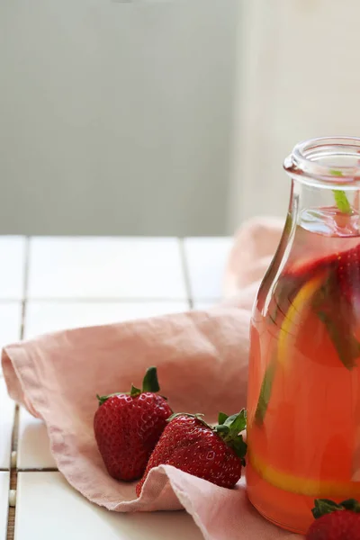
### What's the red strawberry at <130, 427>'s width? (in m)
0.028 meters

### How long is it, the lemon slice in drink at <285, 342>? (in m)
0.060 meters

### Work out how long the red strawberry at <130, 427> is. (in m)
0.048 meters

